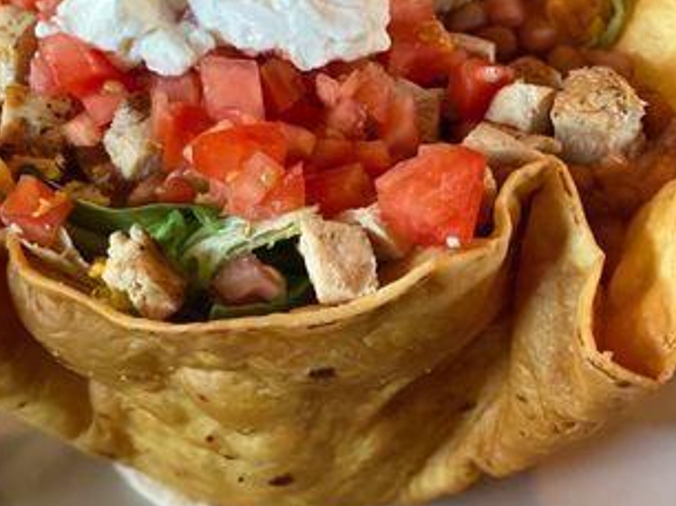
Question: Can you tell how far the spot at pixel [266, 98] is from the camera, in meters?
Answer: Close to 0.556 m.

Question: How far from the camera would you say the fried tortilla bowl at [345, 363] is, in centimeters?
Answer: Somewhere near 53.3 cm.

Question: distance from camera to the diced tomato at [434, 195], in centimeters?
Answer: Somewhere near 53.0 cm.

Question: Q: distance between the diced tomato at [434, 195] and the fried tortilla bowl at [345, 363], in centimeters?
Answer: Around 4.2 cm.

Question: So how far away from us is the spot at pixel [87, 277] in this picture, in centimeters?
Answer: The camera is 53.7 cm from the spot at pixel [87, 277].

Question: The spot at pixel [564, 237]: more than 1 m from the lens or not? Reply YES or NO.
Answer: NO

